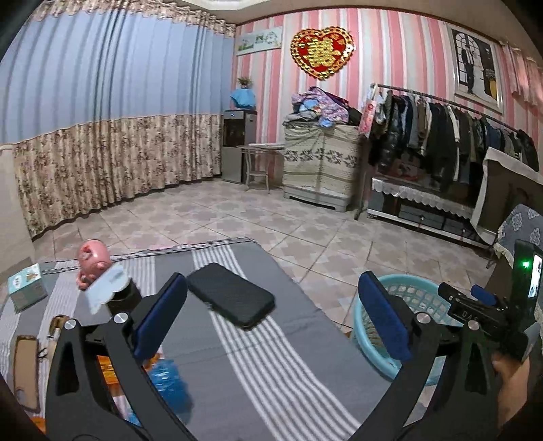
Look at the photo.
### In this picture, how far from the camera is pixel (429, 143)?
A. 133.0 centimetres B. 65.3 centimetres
A.

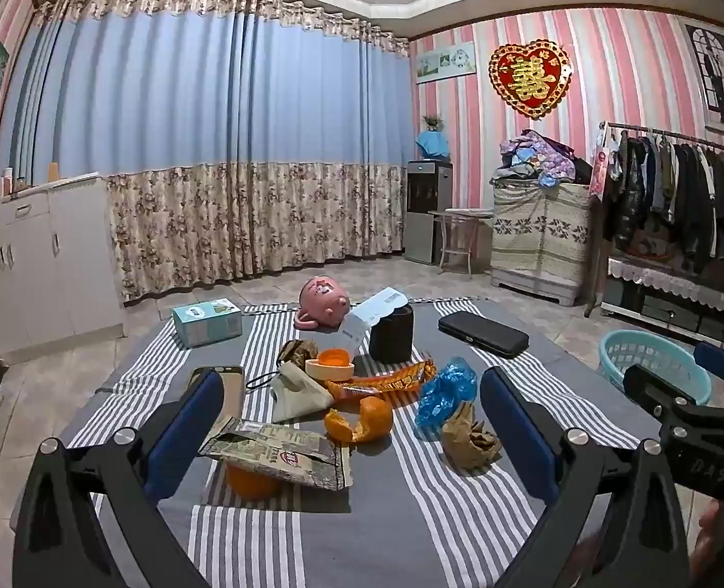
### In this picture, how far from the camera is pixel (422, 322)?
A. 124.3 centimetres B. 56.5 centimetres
B.

